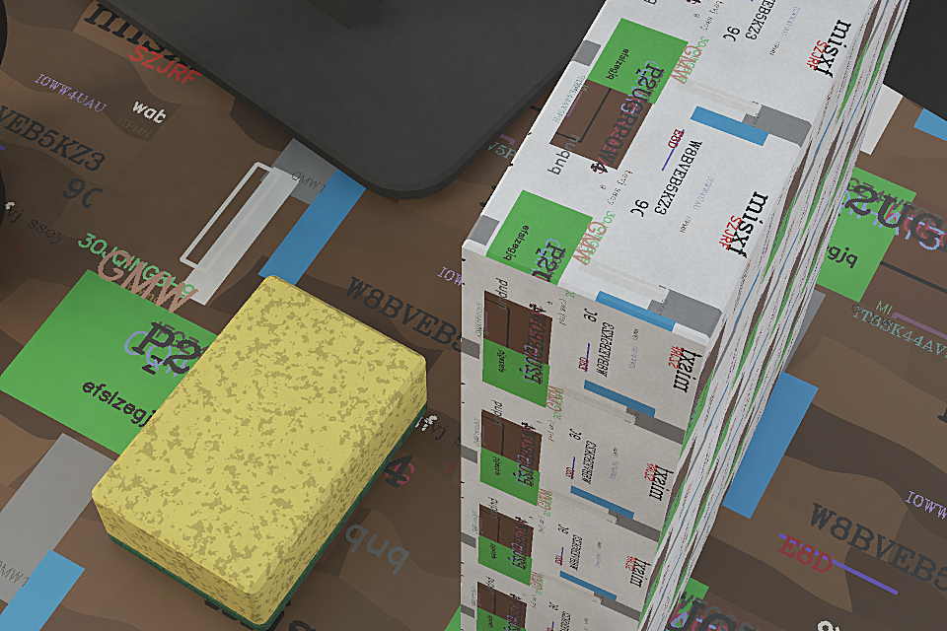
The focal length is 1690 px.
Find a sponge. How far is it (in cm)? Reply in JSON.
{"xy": [263, 451], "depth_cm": 59.4}
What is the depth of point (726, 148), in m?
0.353
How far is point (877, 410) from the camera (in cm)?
64.7
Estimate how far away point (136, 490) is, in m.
0.586
